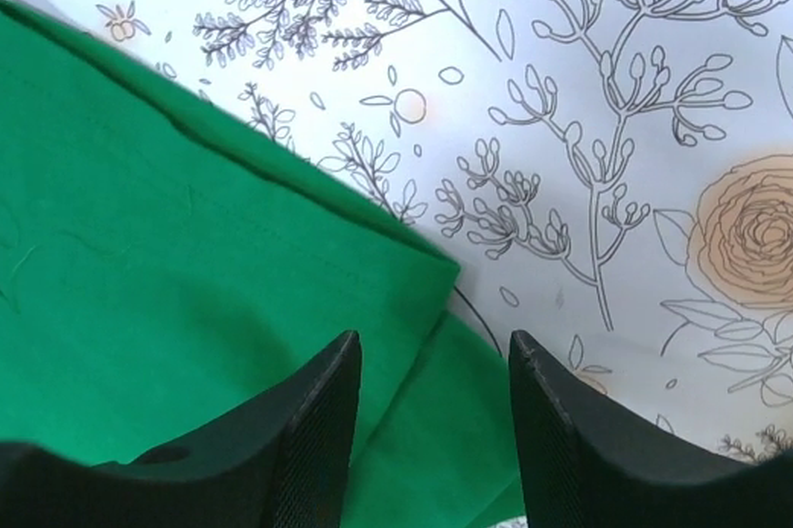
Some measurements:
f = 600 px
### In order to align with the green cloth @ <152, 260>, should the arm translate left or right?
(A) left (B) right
(A)

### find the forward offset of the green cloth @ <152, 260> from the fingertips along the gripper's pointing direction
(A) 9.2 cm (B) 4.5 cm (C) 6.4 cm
(B)

